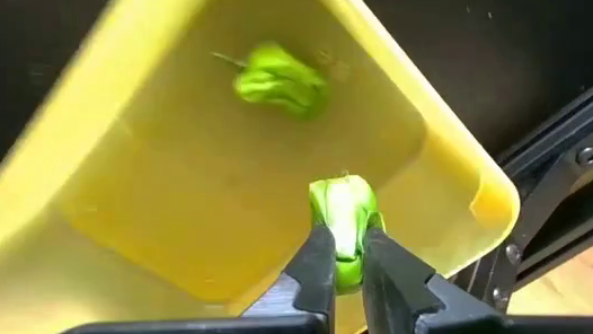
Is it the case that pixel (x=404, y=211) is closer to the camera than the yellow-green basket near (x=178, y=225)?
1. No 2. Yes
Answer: 2
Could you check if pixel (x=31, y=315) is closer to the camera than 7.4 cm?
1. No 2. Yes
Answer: 1
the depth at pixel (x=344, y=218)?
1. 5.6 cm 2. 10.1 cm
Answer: 2
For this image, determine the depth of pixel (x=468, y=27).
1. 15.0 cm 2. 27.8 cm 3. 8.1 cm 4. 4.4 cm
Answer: 1
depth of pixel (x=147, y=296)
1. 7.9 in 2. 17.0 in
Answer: 1
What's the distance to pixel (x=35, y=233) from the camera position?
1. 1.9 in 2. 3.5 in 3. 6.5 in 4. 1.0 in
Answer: 3
